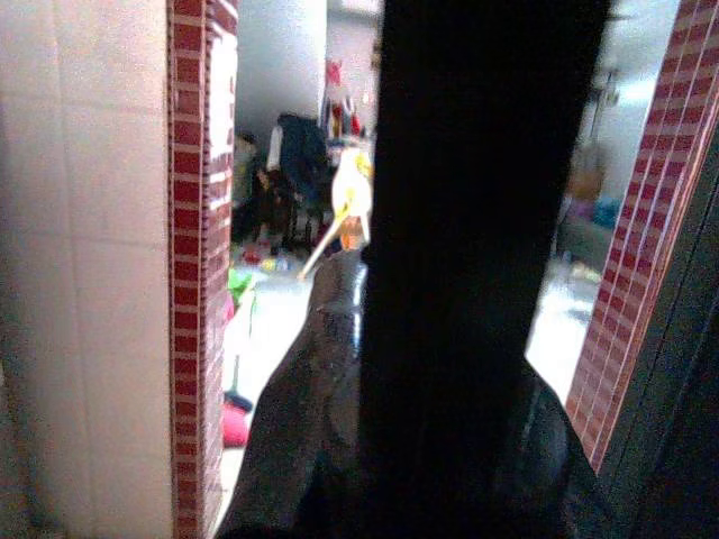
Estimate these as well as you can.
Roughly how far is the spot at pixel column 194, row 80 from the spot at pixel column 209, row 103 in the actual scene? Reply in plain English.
Looks like 4.2 cm.
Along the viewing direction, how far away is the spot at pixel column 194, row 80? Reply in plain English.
Close to 74.6 cm.
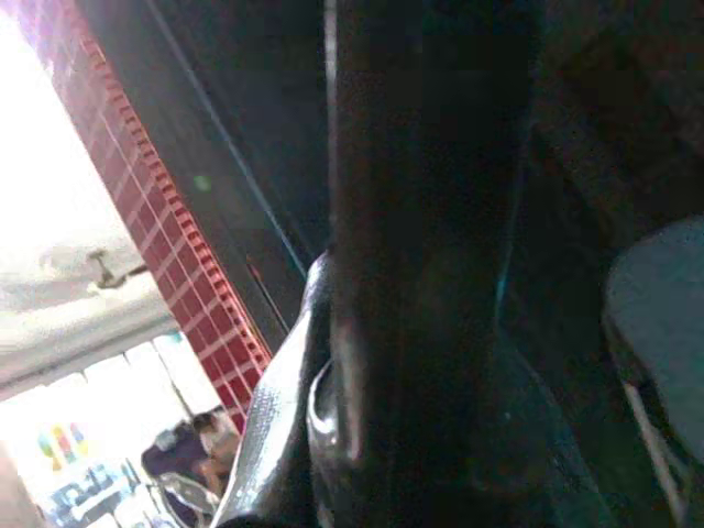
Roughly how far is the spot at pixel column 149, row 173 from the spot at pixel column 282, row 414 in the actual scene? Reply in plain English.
Looks like 62.8 cm.
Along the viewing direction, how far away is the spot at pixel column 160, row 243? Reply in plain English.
Close to 66.2 cm.
